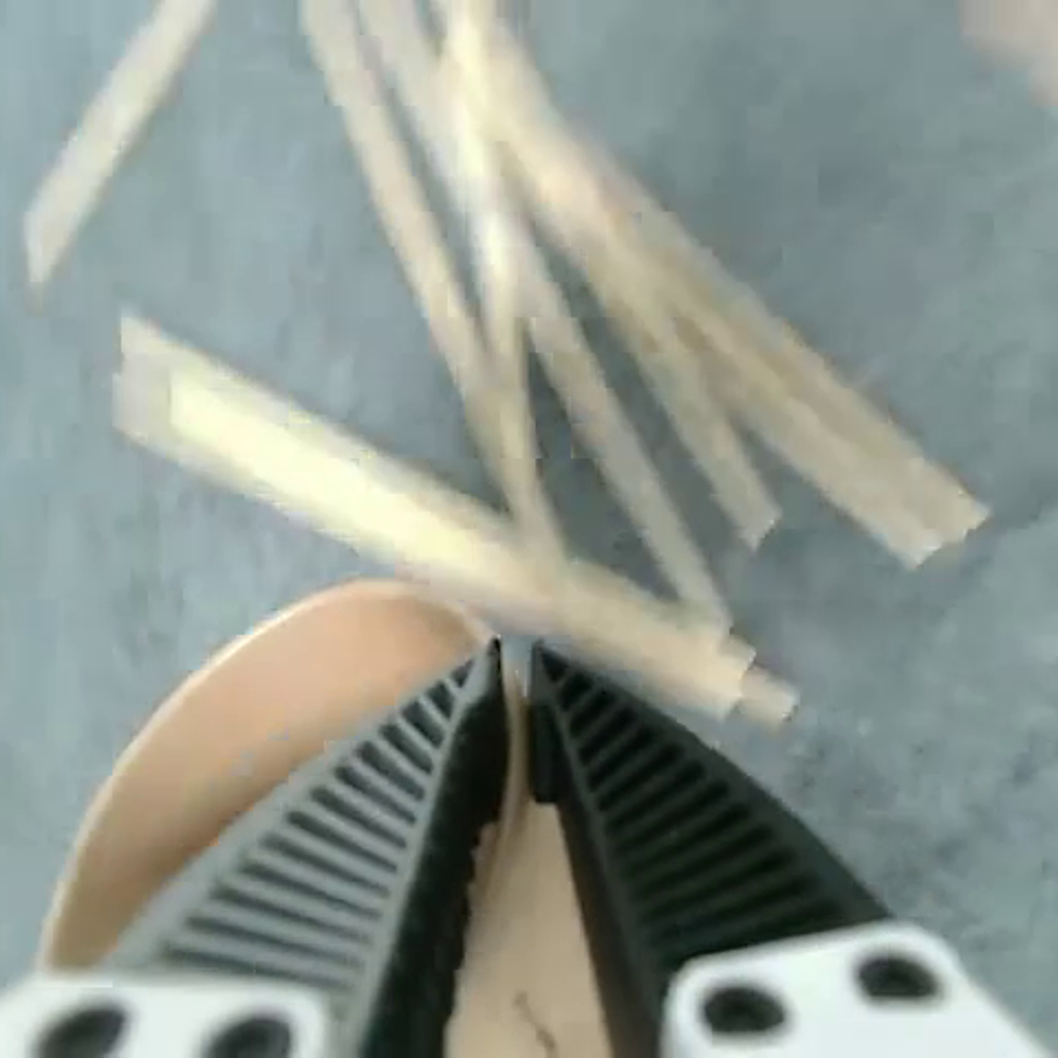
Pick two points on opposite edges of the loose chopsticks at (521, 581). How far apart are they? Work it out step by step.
Physical size ≈ 21.1 cm
Endpoints: (120, 370), (782, 719)
Size in pixels = sqrt((782 - 120)^2 + (719 - 370)^2) = 748 px
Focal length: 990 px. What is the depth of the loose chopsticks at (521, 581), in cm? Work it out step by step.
Distance = focal length * physical size / size in pixels = 990 * 21.1 / 748 = 27.9 cm
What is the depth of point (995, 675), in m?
0.28
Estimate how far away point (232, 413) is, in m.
0.28
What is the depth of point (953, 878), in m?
0.28
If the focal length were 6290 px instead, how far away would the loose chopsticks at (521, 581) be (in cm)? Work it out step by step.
Distance = focal length * physical size / size in pixels = 6290 * 21.1 / 748 = 177.4 cm
